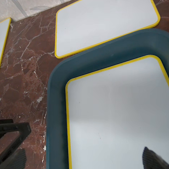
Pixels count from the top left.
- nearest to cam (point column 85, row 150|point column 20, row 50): point column 85, row 150
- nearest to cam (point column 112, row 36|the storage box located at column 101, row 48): the storage box located at column 101, row 48
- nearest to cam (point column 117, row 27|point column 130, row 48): point column 130, row 48
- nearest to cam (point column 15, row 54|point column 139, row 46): point column 139, row 46
